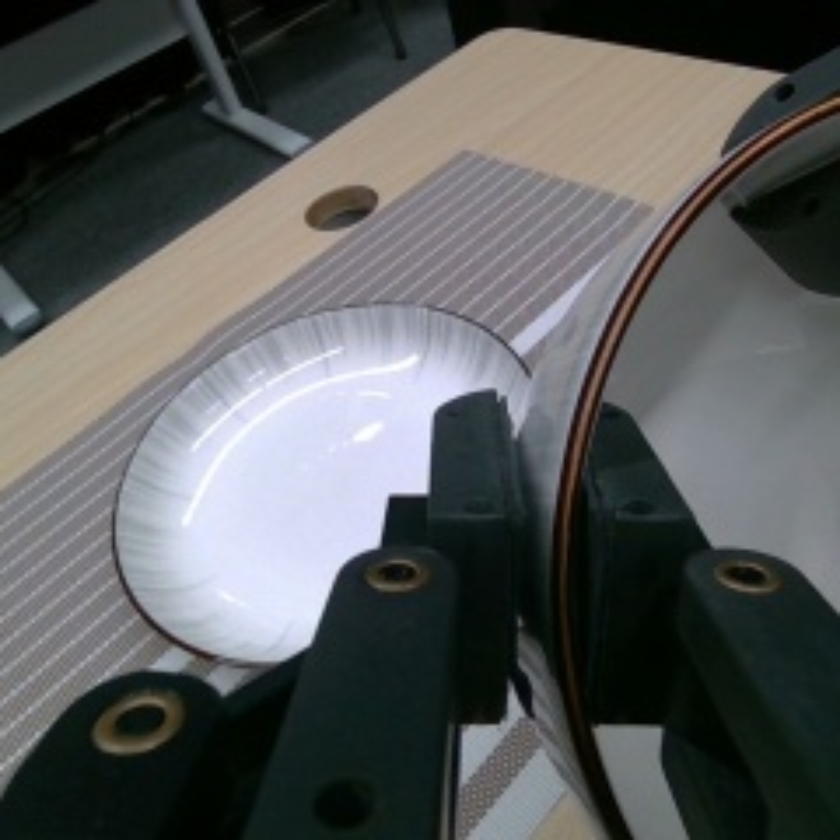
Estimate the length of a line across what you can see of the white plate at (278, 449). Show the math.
Actual span ≈ 17.7 cm
Opposite edges: (152, 617), (432, 313)
Span in pixels = √((432 − 152)² + (617 − 313)²) = 413 px
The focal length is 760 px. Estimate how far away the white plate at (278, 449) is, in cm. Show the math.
Distance from the camera = focal length × actual span / span in pixels = 760 × 17.7 / 413 = 32.6 cm
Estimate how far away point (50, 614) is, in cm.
32.5
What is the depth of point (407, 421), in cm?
34.7
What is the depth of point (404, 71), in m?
2.100
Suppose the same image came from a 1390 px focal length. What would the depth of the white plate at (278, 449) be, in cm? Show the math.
Distance from the camera = focal length × actual span / span in pixels = 1390 × 17.7 / 413 = 59.6 cm
